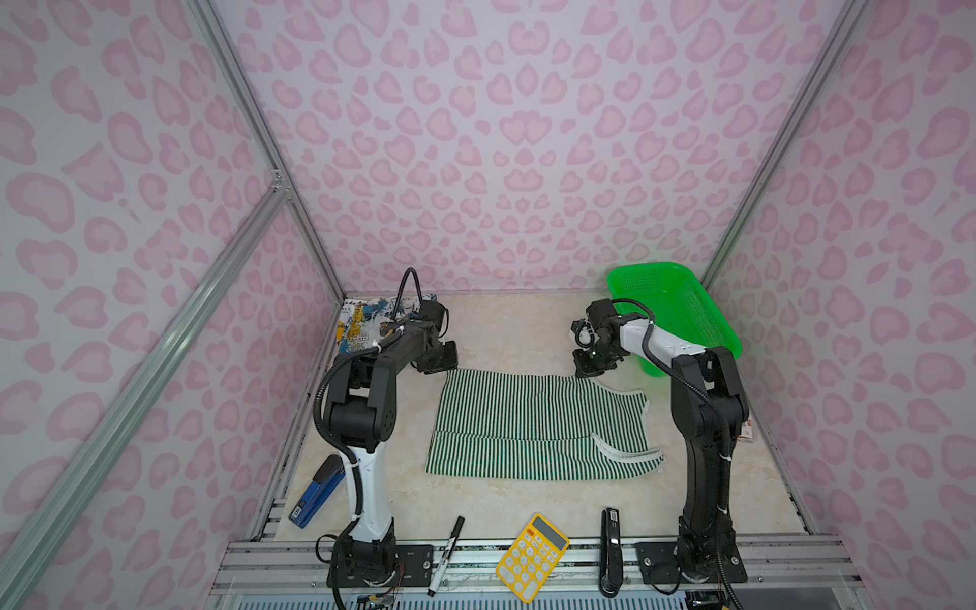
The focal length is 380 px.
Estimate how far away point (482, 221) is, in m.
1.071
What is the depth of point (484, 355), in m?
1.080
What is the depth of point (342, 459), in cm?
58.3
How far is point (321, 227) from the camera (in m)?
1.074
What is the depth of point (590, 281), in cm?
124.8
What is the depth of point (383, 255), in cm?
115.4
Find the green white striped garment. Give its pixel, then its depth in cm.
(556, 426), 93.4 cm
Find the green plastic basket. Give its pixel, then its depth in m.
(670, 290), 1.208 m
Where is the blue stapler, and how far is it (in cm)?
(318, 492), 80.4 cm
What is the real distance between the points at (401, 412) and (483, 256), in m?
0.513
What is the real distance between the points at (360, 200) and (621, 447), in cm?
91.9
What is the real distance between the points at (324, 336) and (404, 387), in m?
0.367
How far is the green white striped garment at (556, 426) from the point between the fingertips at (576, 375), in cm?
15.3
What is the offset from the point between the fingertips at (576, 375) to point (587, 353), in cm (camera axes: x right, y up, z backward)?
0.8, 6.6, 8.9
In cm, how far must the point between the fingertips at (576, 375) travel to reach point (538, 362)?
11.3
